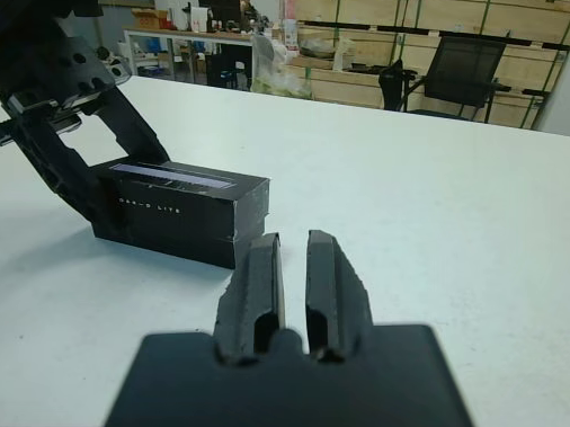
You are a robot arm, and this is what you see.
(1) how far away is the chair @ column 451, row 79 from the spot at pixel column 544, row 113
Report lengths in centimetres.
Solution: around 69.1 cm
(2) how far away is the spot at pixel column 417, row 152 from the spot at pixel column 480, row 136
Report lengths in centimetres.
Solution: around 19.0 cm
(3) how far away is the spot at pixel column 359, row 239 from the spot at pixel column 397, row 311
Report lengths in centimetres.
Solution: around 7.8 cm
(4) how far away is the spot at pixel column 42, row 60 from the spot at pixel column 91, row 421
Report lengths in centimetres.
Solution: around 20.6 cm
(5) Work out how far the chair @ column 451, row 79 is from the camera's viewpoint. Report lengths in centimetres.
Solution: around 213.1 cm
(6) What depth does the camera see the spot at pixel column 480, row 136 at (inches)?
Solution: around 22.5 in
